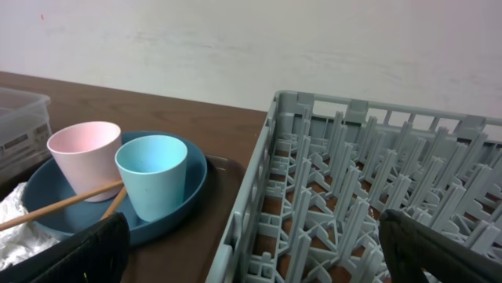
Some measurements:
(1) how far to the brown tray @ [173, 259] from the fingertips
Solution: 21 cm
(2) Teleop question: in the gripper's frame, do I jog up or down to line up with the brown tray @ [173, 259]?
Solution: down
